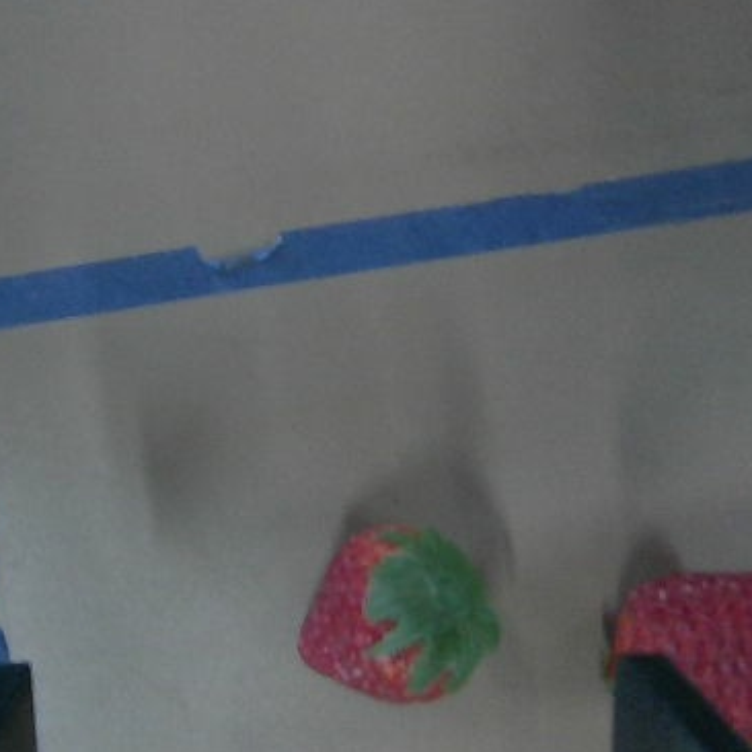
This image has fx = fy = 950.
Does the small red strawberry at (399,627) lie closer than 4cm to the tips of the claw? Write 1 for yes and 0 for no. 1
